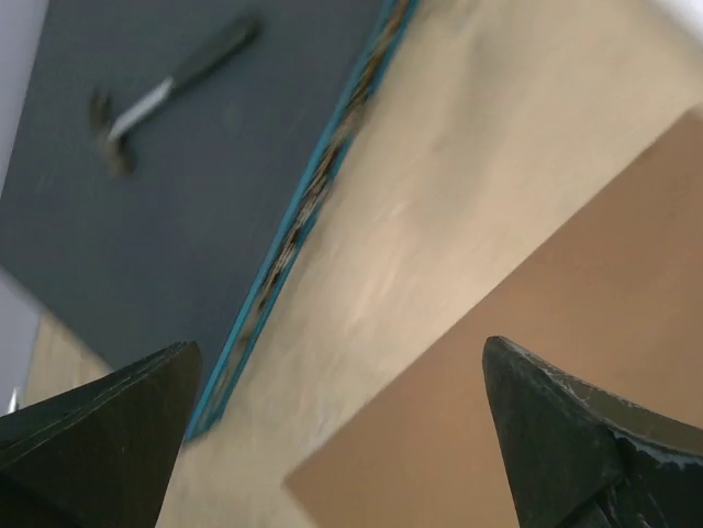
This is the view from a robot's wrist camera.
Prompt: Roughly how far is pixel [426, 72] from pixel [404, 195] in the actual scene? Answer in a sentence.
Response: Between pixel [426, 72] and pixel [404, 195], the distance is 0.083 metres.

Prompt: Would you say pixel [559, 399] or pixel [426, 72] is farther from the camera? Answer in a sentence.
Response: When pixel [559, 399] and pixel [426, 72] are compared by camera distance, the farther is pixel [426, 72].

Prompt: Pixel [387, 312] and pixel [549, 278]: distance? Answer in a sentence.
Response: Between pixel [387, 312] and pixel [549, 278], the distance is 0.116 metres.

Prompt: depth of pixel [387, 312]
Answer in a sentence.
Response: Pixel [387, 312] has a depth from the camera of 0.348 metres.

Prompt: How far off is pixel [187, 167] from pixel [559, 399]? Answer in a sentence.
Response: A straight line from pixel [559, 399] to pixel [187, 167] would be 0.326 metres long.

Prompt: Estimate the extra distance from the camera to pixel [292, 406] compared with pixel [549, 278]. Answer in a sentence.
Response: The front-to-back separation from pixel [549, 278] back to pixel [292, 406] is 0.097 metres.

